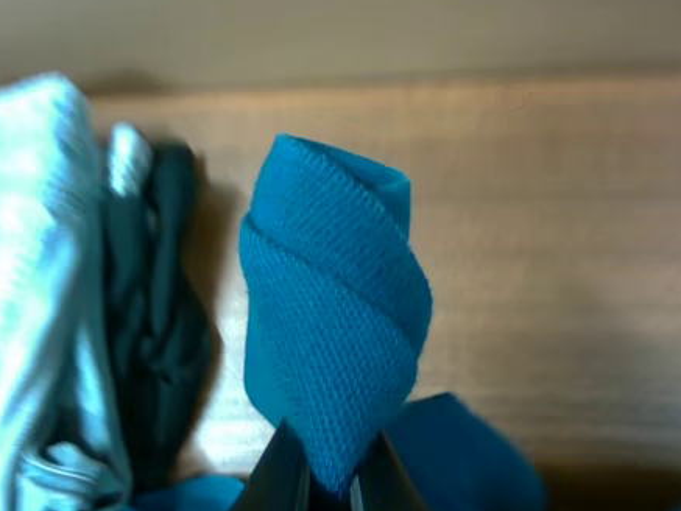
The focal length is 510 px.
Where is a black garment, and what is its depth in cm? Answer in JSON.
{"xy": [156, 320], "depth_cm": 31.4}
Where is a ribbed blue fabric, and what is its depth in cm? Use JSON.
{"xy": [340, 295], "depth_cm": 8.3}
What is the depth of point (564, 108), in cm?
34.3
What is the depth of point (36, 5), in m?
0.313
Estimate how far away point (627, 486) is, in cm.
27.2
